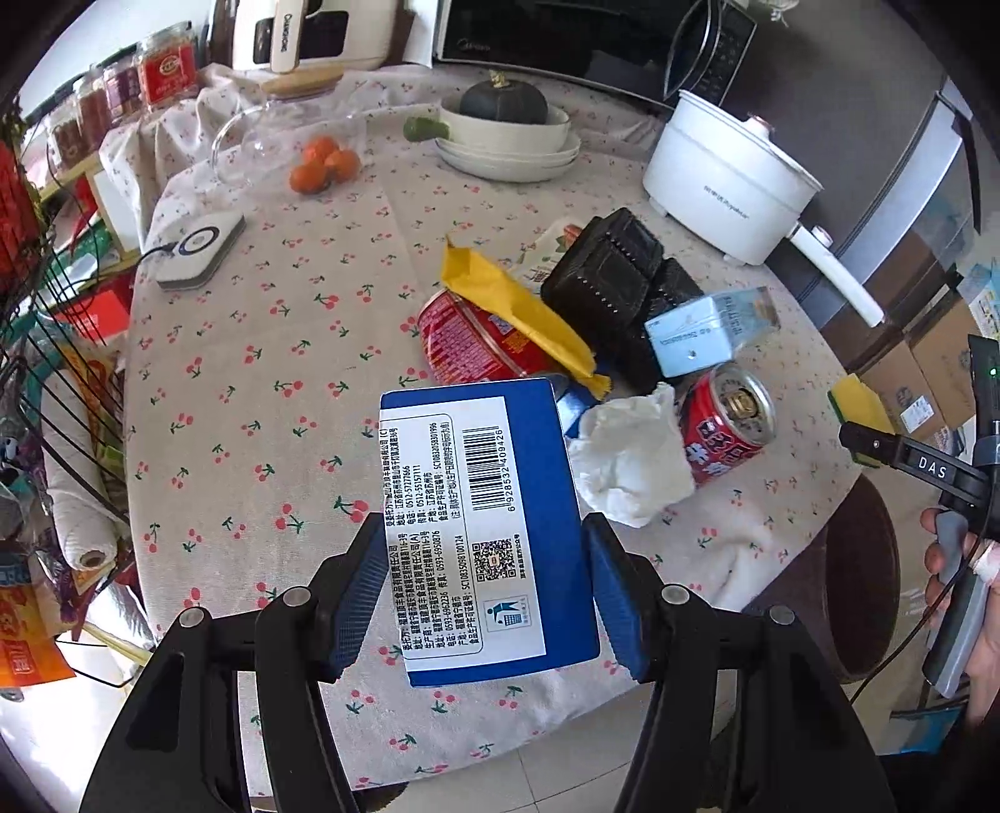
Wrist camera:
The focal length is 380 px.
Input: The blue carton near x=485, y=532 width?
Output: About 2 inches
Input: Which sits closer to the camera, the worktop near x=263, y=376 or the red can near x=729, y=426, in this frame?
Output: The red can
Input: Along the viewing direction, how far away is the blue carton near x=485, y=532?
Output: About 4 inches
